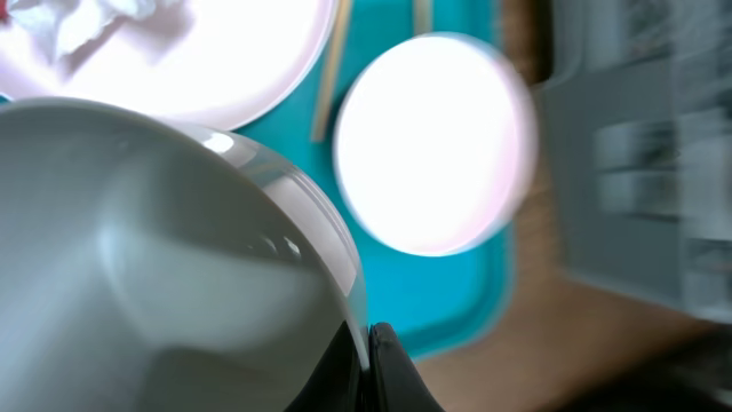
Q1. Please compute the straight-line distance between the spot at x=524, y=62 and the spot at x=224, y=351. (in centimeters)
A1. 27.0 centimeters

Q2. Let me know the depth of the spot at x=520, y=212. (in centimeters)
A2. 28.9 centimeters

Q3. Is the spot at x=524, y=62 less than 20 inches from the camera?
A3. Yes

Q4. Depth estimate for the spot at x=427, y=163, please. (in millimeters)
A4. 247 millimeters

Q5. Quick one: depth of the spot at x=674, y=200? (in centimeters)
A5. 21.8 centimeters

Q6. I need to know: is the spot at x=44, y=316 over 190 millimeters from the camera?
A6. No

